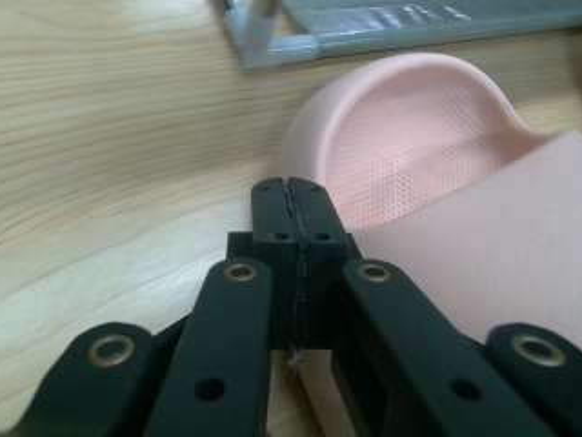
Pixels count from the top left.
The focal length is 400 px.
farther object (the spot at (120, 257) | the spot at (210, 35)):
the spot at (210, 35)
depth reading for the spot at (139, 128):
0.140 m
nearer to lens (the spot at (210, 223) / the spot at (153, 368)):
the spot at (153, 368)
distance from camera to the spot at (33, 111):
0.130 m
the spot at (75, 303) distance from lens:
0.111 m
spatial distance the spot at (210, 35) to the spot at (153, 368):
0.149 m
